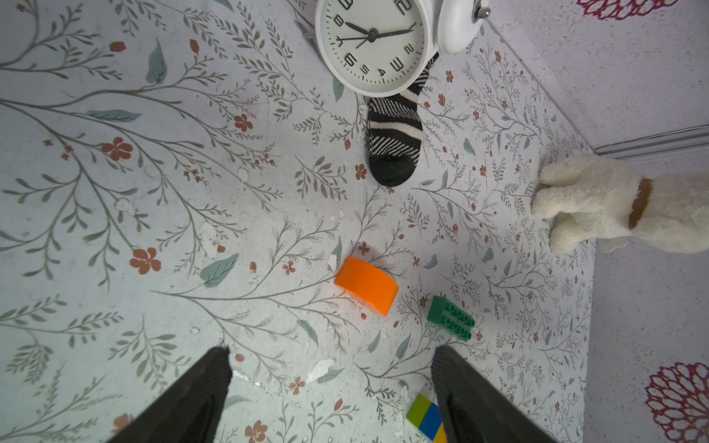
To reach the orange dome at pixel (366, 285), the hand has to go right.
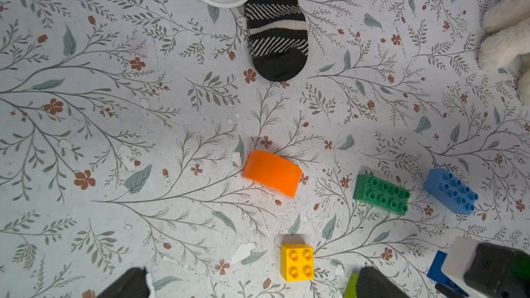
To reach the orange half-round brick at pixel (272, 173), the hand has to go right.
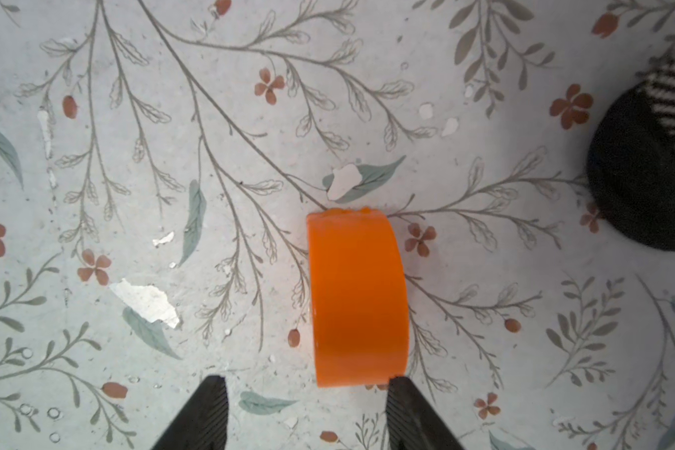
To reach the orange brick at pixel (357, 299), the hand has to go right.
